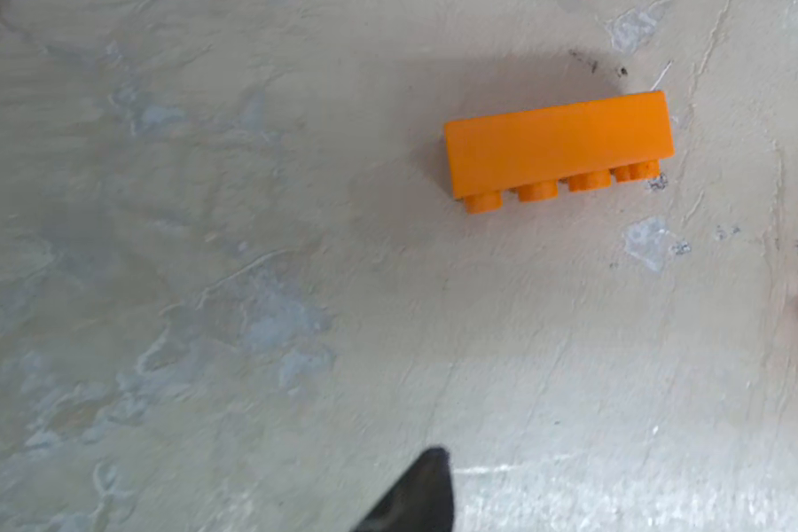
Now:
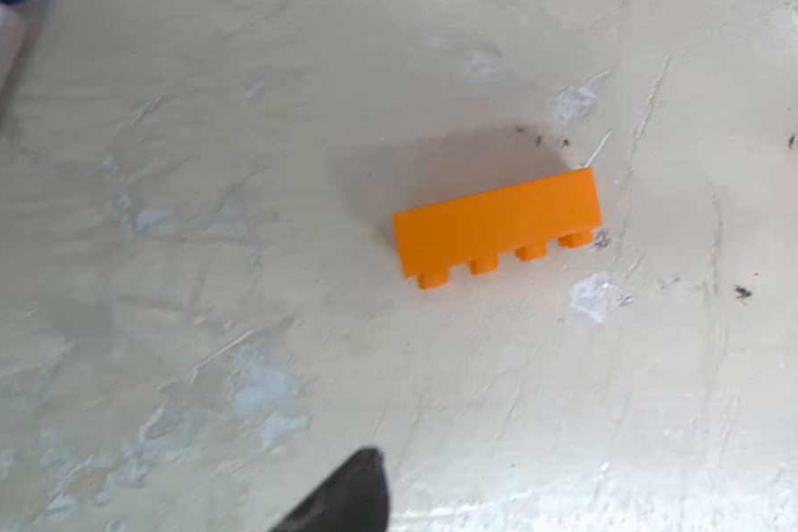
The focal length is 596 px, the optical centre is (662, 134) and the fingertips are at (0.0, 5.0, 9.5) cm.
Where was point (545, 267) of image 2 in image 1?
[599, 205]
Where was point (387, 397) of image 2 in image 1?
[421, 339]
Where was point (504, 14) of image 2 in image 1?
out of view
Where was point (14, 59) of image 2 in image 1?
out of view
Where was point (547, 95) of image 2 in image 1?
[605, 17]
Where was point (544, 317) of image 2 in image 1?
[595, 261]
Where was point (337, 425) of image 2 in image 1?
[364, 366]
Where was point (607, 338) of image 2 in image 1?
[662, 288]
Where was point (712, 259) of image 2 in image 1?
[774, 211]
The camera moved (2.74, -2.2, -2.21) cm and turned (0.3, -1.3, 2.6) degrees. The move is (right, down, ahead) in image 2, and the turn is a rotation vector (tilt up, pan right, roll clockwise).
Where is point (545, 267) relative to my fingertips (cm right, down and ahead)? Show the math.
Match in image 1: (599, 205)
Lens distortion: small
Corrected for the turn = (599, 205) rotated by (-0.3, 1.3, -2.6) degrees = (616, 210)
Parallax in x = 616 - 545 = 71 px
Pixels from centre = 616 - 662 = -46 px
Depth = (focal length · move right - pixels from centre · move ahead) / parallax = (596 · 2.74 - (-46) · (-2.21)) / 71 = (1633.04 - 101.66) / 71 = 1531.38 / 71 = 21.6 cm
Right of the camera ≈ -4.2 cm
Down from the camera ≈ 4.5 cm
From the fingertips = (right, down, depth) - fingertips = (-4.2, 4.5, 21.6) - (0.0, 5.0, 9.5) = (-4.2, -0.5, 12.1) cm
Is that point where the fingertips would close? no
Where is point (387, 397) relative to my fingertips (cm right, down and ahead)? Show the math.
Match in image 1: (421, 339)
Lens distortion: small
Corrected for the turn = (421, 339) rotated by (-0.3, 1.3, -2.6) degrees = (446, 351)
Parallax in x = 446 - 387 = 59 px
Pixels from centre = 446 - 662 = -216 px
Depth = (focal length · move right - pixels from centre · move ahead) / parallax = (596 · 2.74 - (-216) · (-2.21)) / 59 = (1633.04 - 477.36) / 59 = 1155.68 / 59 = 19.6 cm
Right of the camera ≈ -9.0 cm
Down from the camera ≈ 8.1 cm
From the fingertips = (right, down, depth) - fingertips = (-9.0, 8.1, 19.6) - (0.0, 5.0, 9.5) = (-9.0, 3.1, 10.1) cm
Is that point where the fingertips would close? no
